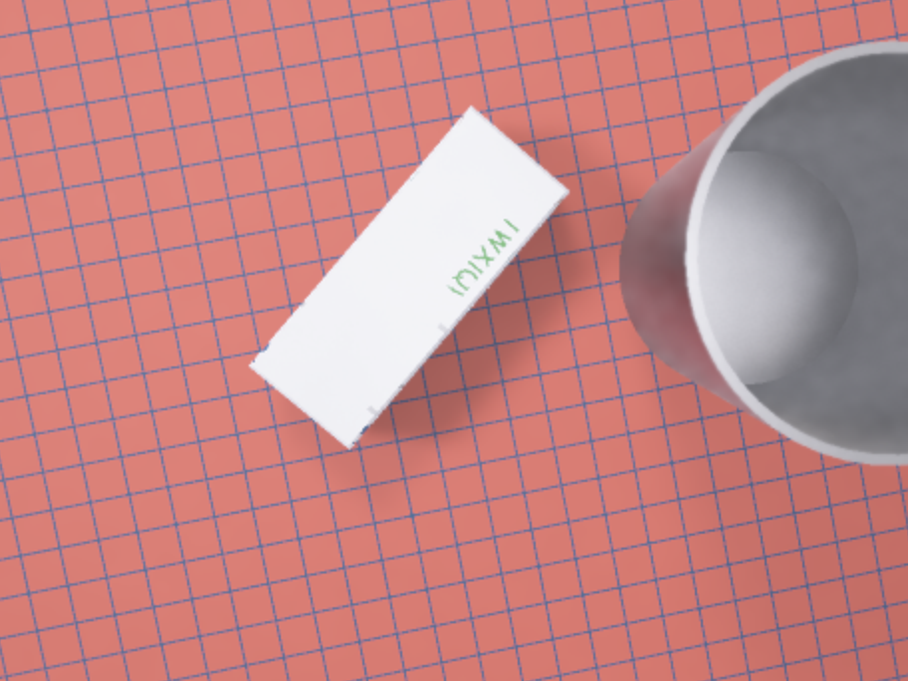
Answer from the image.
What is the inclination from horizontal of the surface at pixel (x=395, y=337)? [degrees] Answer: 0
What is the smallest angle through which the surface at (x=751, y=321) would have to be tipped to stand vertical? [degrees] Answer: 90
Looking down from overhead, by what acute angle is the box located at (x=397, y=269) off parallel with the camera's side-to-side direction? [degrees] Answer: 50
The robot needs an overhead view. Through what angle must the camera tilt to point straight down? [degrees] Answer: 4
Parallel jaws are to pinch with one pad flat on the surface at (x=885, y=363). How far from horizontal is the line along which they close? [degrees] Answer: 1
